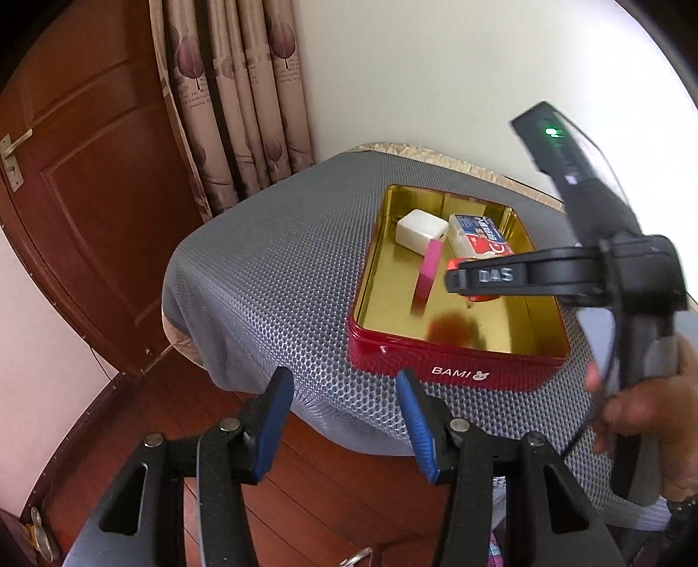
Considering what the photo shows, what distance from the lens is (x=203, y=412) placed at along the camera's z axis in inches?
29.11

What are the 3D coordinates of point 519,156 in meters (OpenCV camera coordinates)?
(0.392, -0.319, 0.436)

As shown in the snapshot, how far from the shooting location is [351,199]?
15.59 inches

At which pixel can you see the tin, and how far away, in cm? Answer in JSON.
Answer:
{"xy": [453, 371], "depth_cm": 17.5}

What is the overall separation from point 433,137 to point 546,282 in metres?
0.621

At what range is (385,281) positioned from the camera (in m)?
0.269

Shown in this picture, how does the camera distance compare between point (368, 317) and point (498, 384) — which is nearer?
point (498, 384)

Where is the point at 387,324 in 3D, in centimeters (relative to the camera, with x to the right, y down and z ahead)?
(3.9, 2.2, 23.3)

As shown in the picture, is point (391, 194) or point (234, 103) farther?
point (234, 103)

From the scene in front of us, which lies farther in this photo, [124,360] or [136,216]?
[124,360]

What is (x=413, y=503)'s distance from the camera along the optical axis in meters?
0.527

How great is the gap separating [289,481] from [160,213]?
0.861 m

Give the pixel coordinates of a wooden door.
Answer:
(87, 209)

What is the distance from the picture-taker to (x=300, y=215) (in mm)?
372

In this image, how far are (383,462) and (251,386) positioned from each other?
414 millimetres

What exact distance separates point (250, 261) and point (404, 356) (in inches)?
8.78

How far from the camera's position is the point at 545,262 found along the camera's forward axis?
83mm

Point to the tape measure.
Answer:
(477,298)

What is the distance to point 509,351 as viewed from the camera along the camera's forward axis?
20.5 cm

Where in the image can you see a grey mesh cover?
(271, 279)

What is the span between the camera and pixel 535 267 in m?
0.089
